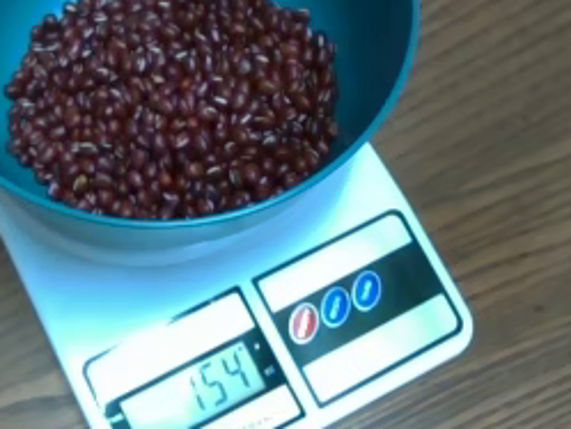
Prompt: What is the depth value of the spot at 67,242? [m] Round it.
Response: ~0.28 meters

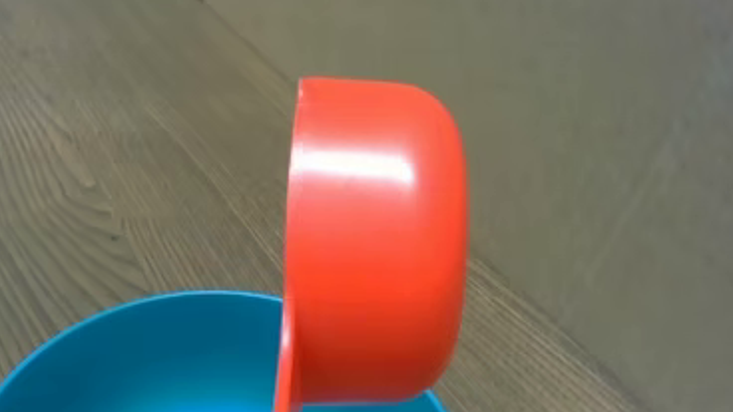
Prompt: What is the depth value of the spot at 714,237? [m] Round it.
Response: ~0.37 meters

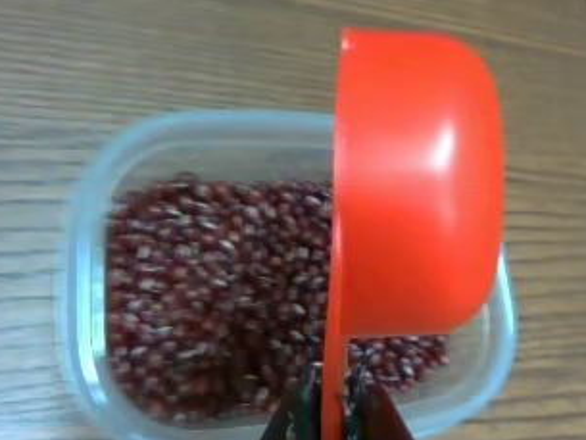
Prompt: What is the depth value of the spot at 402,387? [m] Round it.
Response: ~0.25 meters

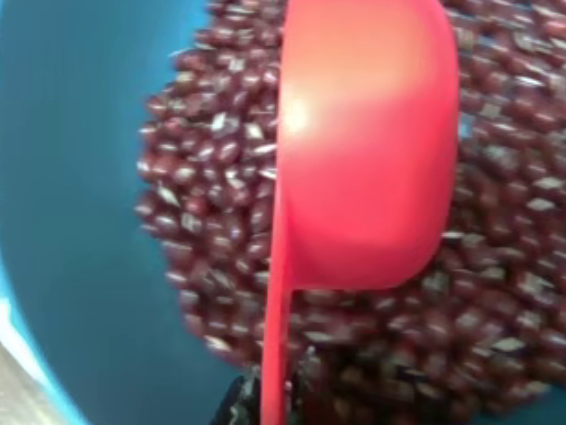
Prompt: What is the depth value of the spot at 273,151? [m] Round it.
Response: ~0.15 meters

